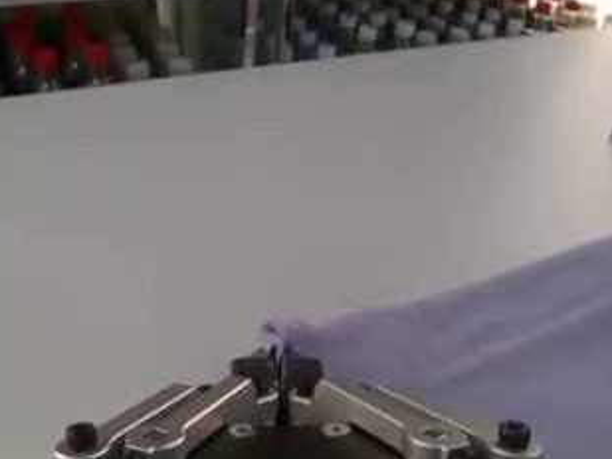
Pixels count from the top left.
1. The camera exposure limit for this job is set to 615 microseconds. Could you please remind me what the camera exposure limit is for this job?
The camera exposure limit is 615 microseconds.
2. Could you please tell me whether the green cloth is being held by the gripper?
The held cloth is purple, not green.
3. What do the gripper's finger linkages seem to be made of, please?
They seem to be made of metal.
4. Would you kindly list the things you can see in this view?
I can see a gripper, a piece of fabric, a pale tabletop and rows of bottles in the background.
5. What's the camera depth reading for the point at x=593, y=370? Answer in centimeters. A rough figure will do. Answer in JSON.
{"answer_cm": 27}
